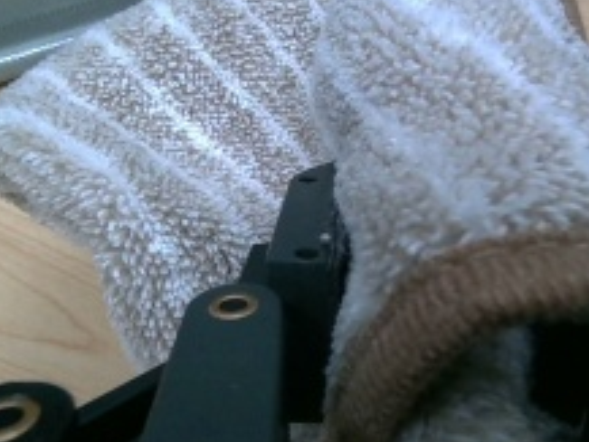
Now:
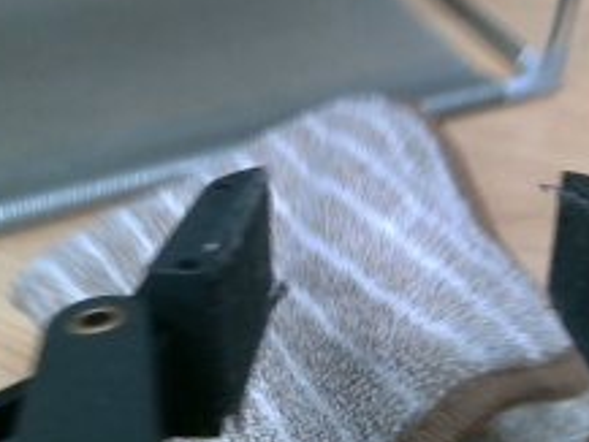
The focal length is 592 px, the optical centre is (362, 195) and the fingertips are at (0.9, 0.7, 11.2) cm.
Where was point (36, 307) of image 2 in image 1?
[20, 177]
